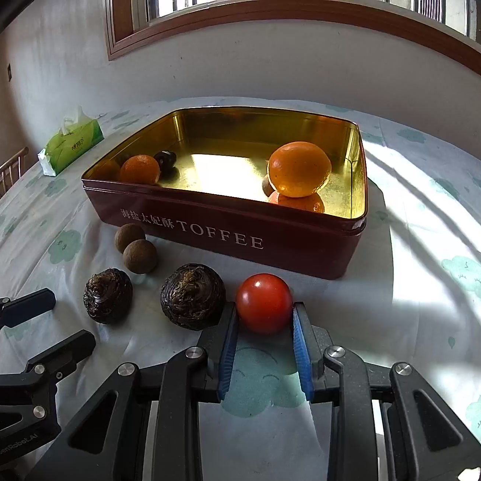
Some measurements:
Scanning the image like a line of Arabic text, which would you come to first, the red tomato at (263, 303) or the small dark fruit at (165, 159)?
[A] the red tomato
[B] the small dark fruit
A
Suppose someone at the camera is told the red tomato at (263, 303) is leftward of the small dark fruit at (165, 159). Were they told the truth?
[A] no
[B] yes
A
